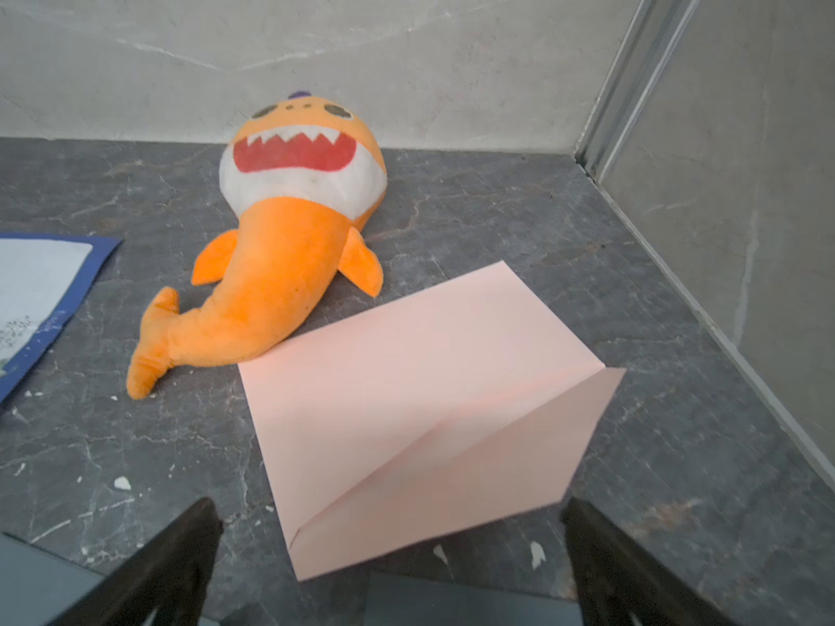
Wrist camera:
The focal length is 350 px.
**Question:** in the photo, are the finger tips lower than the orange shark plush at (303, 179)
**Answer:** Yes.

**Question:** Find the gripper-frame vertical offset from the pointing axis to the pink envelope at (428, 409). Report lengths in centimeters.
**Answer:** You'd move 5.4 centimeters down.

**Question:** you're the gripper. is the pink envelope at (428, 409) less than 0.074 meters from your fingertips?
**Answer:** no

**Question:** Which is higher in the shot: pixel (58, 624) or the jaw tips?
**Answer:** The jaw tips are higher in the shot.

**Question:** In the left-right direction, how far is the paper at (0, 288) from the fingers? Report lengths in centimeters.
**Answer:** Probably 27.6 centimeters left.

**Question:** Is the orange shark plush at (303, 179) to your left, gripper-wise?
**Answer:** yes

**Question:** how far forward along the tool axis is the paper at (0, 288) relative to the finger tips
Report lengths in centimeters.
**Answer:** 15.8 centimeters from the fingertips.

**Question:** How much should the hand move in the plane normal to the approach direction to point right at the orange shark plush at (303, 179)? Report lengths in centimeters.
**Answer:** Shift 5.9 centimeters left and 6.1 centimeters up.

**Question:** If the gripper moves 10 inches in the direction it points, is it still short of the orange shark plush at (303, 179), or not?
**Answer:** no

